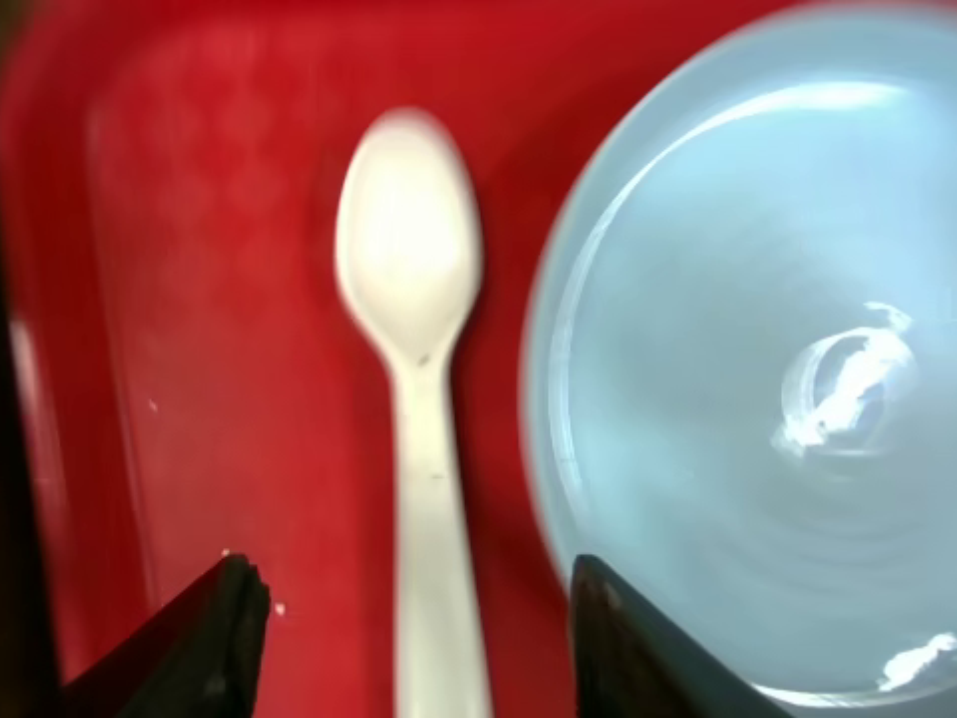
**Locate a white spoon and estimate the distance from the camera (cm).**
(407, 300), 16.2 centimeters

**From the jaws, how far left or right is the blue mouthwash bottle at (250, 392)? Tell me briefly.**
I can't answer that: there isn't a blue mouthwash bottle in the photo.

